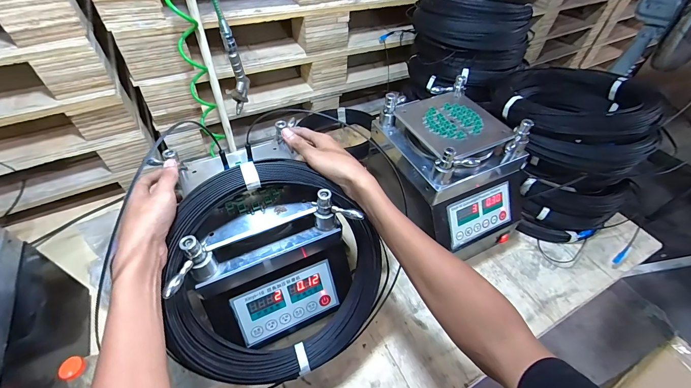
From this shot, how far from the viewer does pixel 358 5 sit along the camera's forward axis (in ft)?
2.846

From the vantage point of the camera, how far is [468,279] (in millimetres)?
353

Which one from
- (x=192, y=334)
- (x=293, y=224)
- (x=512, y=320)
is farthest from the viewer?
(x=293, y=224)

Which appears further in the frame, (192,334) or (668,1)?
(668,1)

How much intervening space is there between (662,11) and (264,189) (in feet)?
4.781

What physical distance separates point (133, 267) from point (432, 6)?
911 millimetres

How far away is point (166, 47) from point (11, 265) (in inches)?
20.87

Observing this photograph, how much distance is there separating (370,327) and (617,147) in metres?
0.595

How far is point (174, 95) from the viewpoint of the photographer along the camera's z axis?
2.577 feet

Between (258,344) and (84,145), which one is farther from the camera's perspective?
(84,145)

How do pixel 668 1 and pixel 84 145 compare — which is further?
pixel 668 1

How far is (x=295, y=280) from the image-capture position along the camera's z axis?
1.542 ft

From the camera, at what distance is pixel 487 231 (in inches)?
24.19

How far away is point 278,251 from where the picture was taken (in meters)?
0.429

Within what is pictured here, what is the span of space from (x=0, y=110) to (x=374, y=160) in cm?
82.2

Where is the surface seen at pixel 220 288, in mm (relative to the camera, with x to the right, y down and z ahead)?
(-204, 155, 500)

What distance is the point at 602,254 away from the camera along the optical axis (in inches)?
28.41

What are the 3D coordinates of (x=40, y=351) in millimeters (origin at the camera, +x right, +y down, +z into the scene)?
(-502, 259, 505)

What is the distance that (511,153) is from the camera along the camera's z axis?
1.894ft

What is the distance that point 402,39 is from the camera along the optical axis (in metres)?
1.019

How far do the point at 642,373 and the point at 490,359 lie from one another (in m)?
0.636

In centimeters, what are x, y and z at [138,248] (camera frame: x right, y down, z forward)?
(-21.0, 5.6, 31.1)

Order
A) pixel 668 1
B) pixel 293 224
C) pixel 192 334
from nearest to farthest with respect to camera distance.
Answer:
pixel 192 334, pixel 293 224, pixel 668 1
